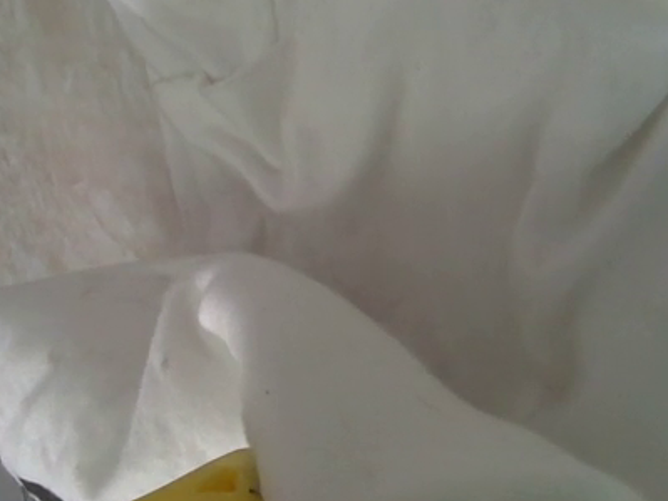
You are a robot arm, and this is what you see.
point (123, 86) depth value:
12 in.
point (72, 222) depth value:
16 in.
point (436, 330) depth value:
8 in.
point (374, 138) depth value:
8 in.
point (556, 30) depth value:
6 in.
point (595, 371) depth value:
7 in.
